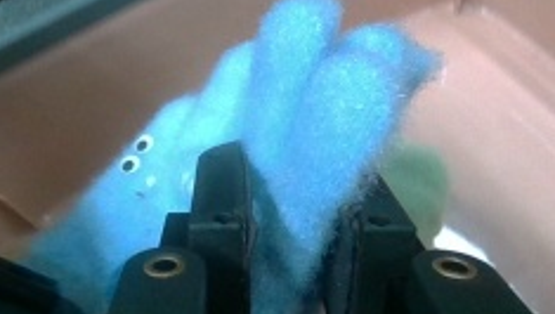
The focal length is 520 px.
[request] What's the distance from my viewpoint to point x=149, y=253, in cm?
[reply] around 7.0cm
[request] Verify: point x=459, y=301 has smaller depth from the camera than point x=72, y=74.
[reply] yes
[request] depth check: point x=31, y=310 vs point x=530, y=20, which is farther
[reply] point x=530, y=20
[request] Point x=12, y=79 is how far from the camera, in cm?
[reply] around 17.9cm
[request] Tell me how far into the scene point x=393, y=216 sits, measured from the camera. In cm, please.
[reply] around 7.7cm
[request] what is distance between point x=72, y=74 and point x=530, y=20
In cm, please.
[reply] around 19.7cm
